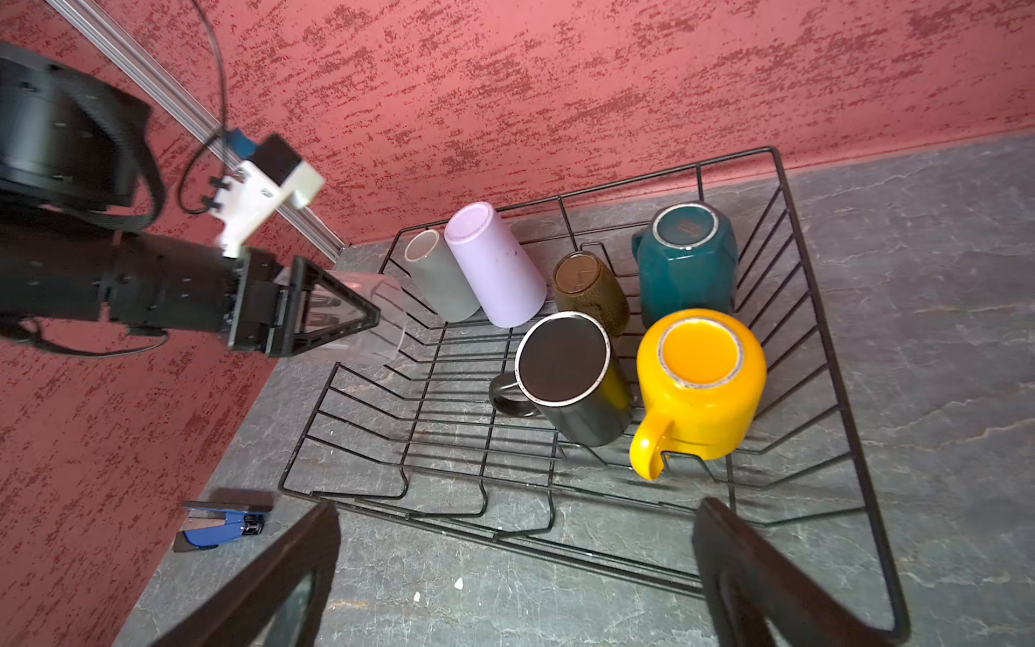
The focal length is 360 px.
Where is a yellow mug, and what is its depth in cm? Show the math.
Location: (698, 358)
Edge pixels: (694, 454), (705, 309)
Span in the image = √((705 − 694)² + (454 − 309)²) = 145 px
Real span ≈ 10.0 cm
Depth = focal length × real span ÷ span in the image = 360 × 10.0 ÷ 145 = 24.8 cm
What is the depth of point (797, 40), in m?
0.35
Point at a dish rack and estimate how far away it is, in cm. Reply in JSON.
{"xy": [407, 450], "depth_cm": 45.9}
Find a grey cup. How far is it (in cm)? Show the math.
Location: (440, 279)
Edge pixels: (415, 237), (463, 319)
Span in the image = √((463 − 415)² + (319 − 237)²) = 95 px
Real span ≈ 11.9 cm
Depth = focal length × real span ÷ span in the image = 360 × 11.9 ÷ 95 = 45.1 cm
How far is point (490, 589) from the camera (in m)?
0.34
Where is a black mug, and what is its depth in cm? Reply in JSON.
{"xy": [566, 373], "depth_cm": 28.1}
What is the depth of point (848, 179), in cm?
39.9
